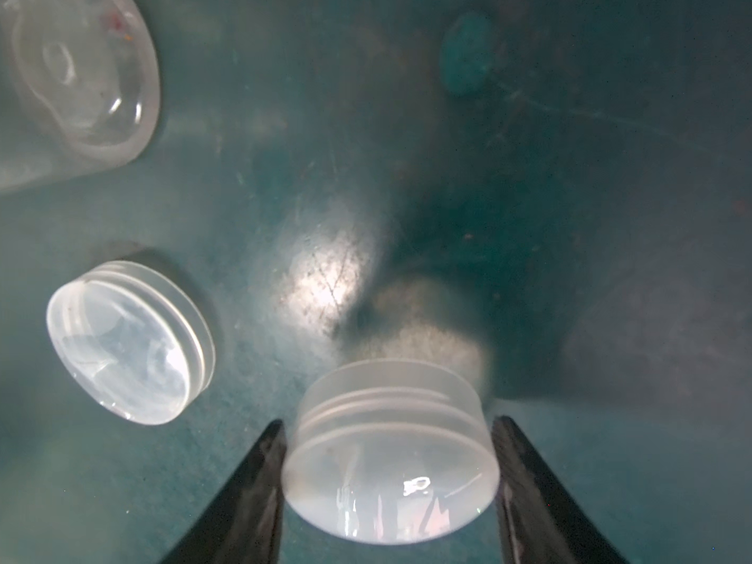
**how far to the translucent lid at (x=391, y=457) from the fingertips
Use centimeters.**
2.0 centimetres

